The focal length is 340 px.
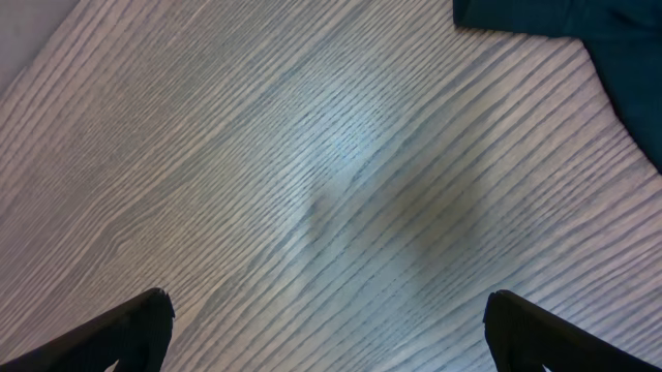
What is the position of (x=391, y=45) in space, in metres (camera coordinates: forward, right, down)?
(0.238, 0.045, -0.099)

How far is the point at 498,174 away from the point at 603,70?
91 millimetres

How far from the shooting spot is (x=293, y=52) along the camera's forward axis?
0.820 feet

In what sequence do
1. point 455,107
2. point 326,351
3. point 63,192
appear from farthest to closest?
1. point 63,192
2. point 326,351
3. point 455,107

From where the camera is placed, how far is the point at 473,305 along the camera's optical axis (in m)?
0.238

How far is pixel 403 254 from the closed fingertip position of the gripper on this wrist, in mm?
160

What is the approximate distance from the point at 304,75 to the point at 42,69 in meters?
0.233

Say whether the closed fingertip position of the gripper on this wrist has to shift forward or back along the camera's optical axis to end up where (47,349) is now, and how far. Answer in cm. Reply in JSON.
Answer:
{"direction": "back", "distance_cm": 3.4}

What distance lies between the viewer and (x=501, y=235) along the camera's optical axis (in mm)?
232

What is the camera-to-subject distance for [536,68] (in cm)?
22.3

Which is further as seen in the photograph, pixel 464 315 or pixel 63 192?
pixel 63 192

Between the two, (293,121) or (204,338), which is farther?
(204,338)

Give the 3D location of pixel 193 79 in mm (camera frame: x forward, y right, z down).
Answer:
(264, -106, -84)

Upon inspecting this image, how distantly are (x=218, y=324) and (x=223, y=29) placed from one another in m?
0.235

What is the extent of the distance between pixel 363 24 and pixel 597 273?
23.5 cm

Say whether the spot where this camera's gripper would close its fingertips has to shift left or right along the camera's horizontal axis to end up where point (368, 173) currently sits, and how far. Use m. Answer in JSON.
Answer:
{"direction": "right", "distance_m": 0.030}

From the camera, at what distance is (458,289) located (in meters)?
0.239

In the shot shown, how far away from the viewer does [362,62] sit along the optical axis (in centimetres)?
24.2

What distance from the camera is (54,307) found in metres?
0.299

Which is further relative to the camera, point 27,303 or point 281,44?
point 27,303

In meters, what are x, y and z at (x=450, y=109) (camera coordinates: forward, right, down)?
(0.233, 0.085, -0.053)

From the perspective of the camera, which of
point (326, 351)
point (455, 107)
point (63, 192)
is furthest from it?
point (63, 192)

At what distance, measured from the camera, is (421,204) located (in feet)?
0.787

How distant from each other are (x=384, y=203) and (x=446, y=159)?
0.053m

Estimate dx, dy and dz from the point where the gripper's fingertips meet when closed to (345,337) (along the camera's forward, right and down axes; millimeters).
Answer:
(160, 14, 81)

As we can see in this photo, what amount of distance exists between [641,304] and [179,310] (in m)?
0.337

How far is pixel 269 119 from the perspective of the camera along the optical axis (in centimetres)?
25.6
